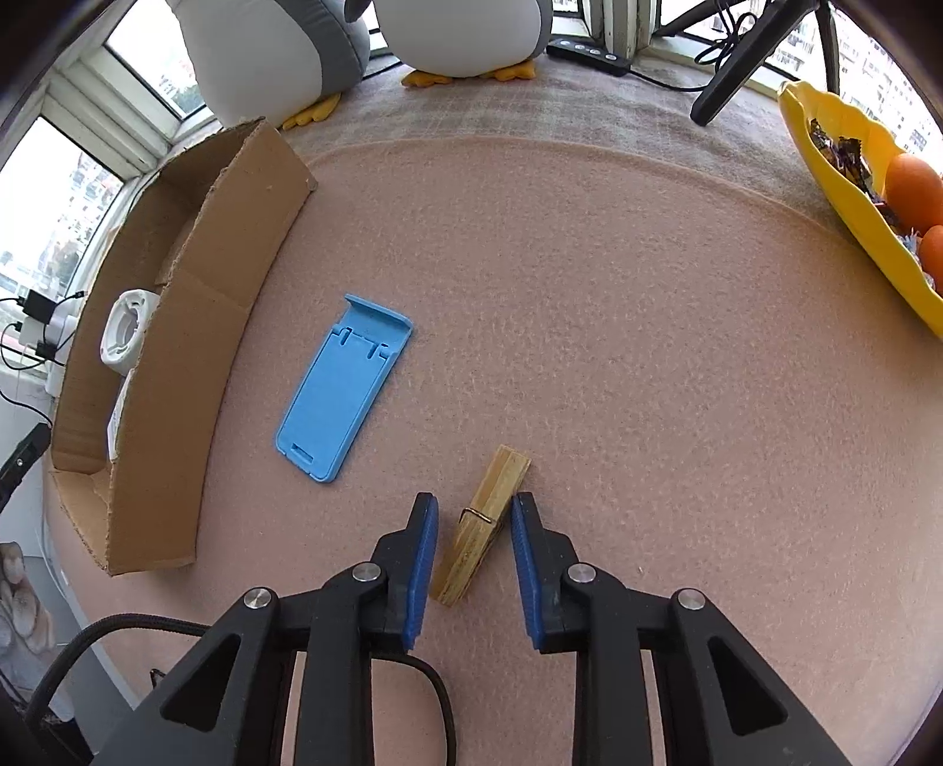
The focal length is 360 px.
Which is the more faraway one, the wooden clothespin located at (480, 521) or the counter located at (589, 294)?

the counter

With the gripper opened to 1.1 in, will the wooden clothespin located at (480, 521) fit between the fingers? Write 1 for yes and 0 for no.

1

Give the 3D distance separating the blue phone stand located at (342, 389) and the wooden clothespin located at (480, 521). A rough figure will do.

3 in

